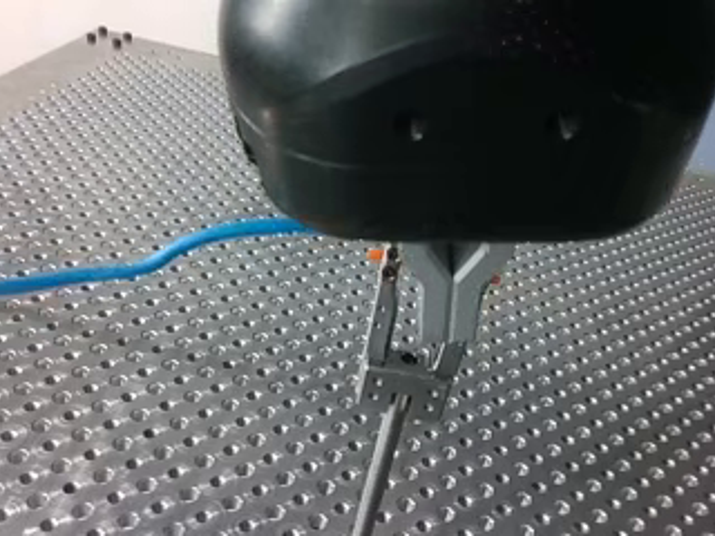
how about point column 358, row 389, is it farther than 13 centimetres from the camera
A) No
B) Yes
B) Yes
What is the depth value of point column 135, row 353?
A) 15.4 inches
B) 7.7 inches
A) 15.4 inches
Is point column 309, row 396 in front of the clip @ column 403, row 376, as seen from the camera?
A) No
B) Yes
A) No
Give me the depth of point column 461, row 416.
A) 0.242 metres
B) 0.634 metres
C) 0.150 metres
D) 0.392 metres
D) 0.392 metres
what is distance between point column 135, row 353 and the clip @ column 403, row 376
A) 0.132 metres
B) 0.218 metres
B) 0.218 metres
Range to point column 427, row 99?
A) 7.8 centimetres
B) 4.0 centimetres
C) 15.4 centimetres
A) 7.8 centimetres
